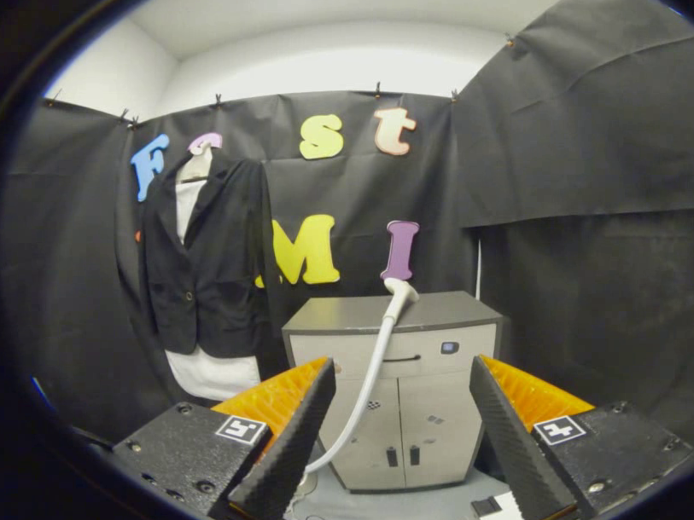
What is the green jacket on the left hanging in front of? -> The jacket is black; it hangs before black fabric.
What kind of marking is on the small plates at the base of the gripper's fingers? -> Each has a square black-and-white marker printed on it.
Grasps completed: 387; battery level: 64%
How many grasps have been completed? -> 387 grasps have been completed.
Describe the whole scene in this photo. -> A gripper with orange and black fingers faces a small cabinet in a space lined with black fabric. Colourful letters are fixed to the fabric, and a jacket over a white garment hangs on the left. A white hose-like object with a wider head leans against the top of the cabinet.
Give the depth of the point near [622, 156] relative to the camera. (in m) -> 0.274 m
